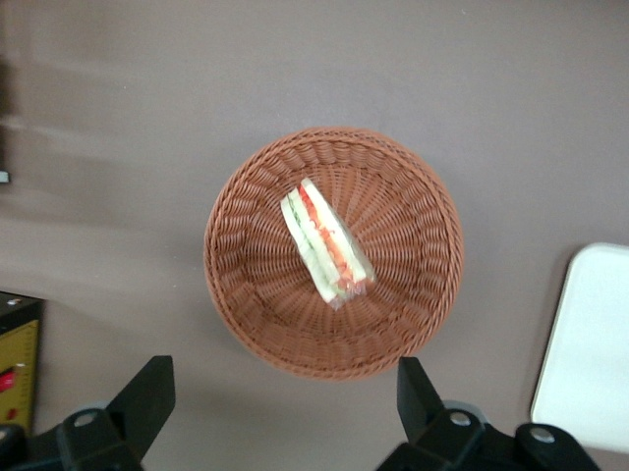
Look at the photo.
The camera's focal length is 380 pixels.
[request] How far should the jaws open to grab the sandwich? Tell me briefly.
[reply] That'd be about 55 millimetres.
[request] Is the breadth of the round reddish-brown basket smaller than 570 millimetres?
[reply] yes
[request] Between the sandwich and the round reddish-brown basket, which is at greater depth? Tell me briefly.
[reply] Probably the round reddish-brown basket.
